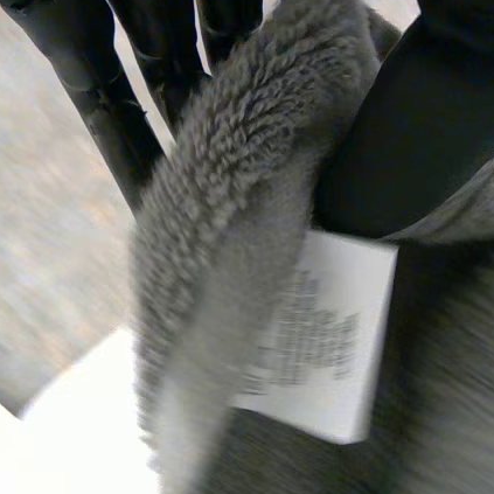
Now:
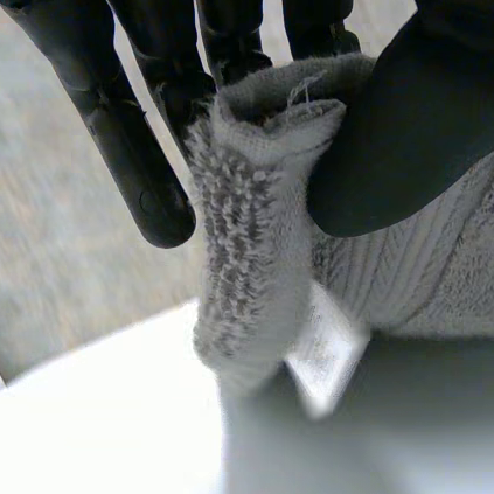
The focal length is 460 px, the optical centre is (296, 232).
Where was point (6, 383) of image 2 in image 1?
[15, 415]
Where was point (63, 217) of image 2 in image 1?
[19, 257]
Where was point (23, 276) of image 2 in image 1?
[0, 320]
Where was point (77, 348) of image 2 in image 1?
[72, 367]
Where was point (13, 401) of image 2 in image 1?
[31, 429]
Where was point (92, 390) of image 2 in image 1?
[98, 401]
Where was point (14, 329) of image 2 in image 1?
[8, 368]
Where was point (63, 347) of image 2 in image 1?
[59, 370]
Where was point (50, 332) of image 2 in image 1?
[42, 360]
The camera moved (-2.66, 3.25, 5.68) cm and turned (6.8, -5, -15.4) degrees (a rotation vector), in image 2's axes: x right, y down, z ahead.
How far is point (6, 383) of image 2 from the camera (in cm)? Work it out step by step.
Match in image 1: (15, 415)
Lens distortion: small
With the camera's turn undone = (15, 415) rotated by (-6.8, 5, 15.4) degrees = (12, 392)
Shift in y = 392 - 383 = 9 px, too small to triangulate
Estimated depth ~ 55.8 cm
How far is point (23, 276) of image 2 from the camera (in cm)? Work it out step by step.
Match in image 1: (0, 320)
Lens distortion: small
With the camera's turn undone = (0, 320) rotated by (-6.8, 5, 15.4) degrees = (29, 296)
Shift in y = 296 - 276 = 20 px
Pixels from centre = 296 - 232 = 64 px
Depth = (focal length * move down - pixels from centre * move ahead) / shift = (460 * 3.25 - 64 * 5.68) / 20 = (1495 - 363.52) / 20 = 1131.48 / 20 = 56.6 cm
